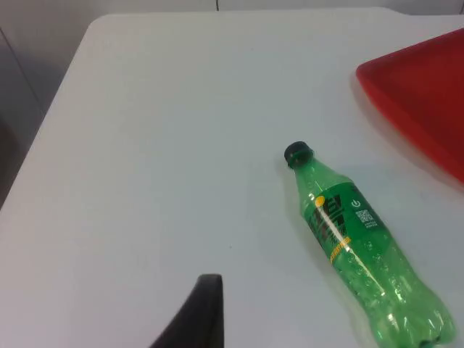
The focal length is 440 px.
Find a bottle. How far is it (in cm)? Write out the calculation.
Pixel: (408, 317)
Edge pixels: (333, 265), (389, 232)
Apparent size = √((389 − 333)² + (265 − 232)²) = 65 px
Real size ≈ 5.7 cm
Distance from the camera = focal length × real size / apparent size = 440 × 5.7 / 65 = 38.6 cm
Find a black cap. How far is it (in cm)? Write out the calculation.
Pixel: (299, 152)
Edge pixels: (286, 158), (310, 148)
Apparent size = √((310 − 286)² + (158 − 148)²) = 26 px
Real size ≈ 2.8 cm
Distance from the camera = focal length × real size / apparent size = 440 × 2.8 / 26 = 47.4 cm
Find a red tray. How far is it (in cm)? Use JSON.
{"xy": [413, 83], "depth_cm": 59.5}
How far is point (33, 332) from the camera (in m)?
0.411
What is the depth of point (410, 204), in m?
0.477
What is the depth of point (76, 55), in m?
0.691
